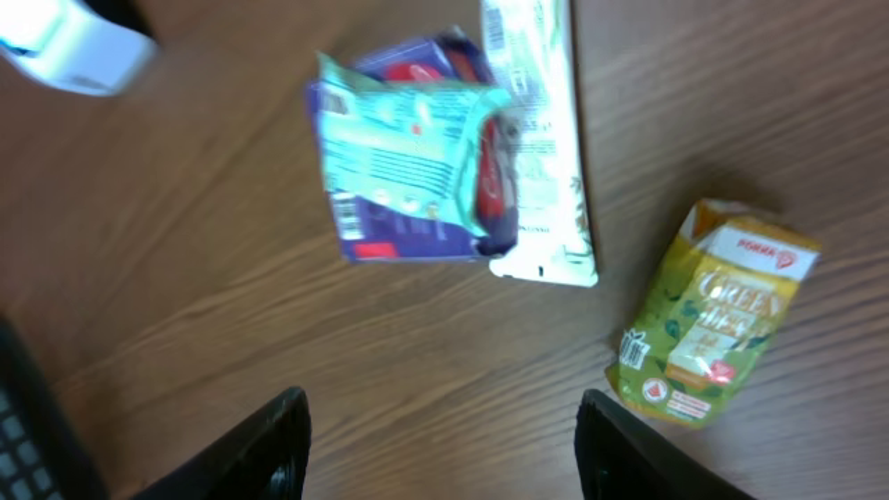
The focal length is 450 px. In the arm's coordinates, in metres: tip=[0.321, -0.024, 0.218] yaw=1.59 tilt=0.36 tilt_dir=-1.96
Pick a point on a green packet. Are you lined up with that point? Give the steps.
Green packet: pixel (399, 129)
Going straight down, the gripper lands at: (549, 215)
Offset right in the picture ≈ -0.076 m
Offset up in the picture ≈ 0.052 m
Picture right, in the arm's axes = (cos(yaw), sin(yaw)) = (cos(1.59), sin(1.59)) = (-0.019, 1.000)
Picture up, in the arm's axes = (-sin(yaw), cos(yaw)) = (-1.000, -0.019)
Move = offset right × picture right + offset up × picture up = -0.076 × (-0.019, 1.000) + 0.052 × (-1.000, -0.019) = (-0.051, -0.077) m
Target = tip + move = (0.321, -0.024) + (-0.051, -0.077) = (0.270, -0.101) m
Length of the move = √((-0.051)² + (-0.077)²) = 0.092 m
Lined up (within 0.02 m)? 0.092 ≥ 0.02, so no
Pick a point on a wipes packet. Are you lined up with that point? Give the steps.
Wipes packet: pixel (739, 261)
Going straight down, the gripper lands at: (549, 215)
Offset right in the picture ≈ 0.103 m
Offset up in the picture ≈ -0.012 m
Picture right, in the arm's axes = (cos(yaw), sin(yaw)) = (cos(1.59), sin(1.59)) = (-0.019, 1.000)
Picture up, in the arm's axes = (-sin(yaw), cos(yaw)) = (-1.000, -0.019)
Move = offset right × picture right + offset up × picture up = 0.103 × (-0.019, 1.000) + (-0.012) × (-1.000, -0.019) = (0.010, 0.103) m
Target = tip + move = (0.321, -0.024) + (0.010, 0.103) = (0.331, 0.079) m
Length of the move = √(0.010² + 0.103²) = 0.103 m
Lined up (within 0.02 m)? 0.103 ≥ 0.02, so no
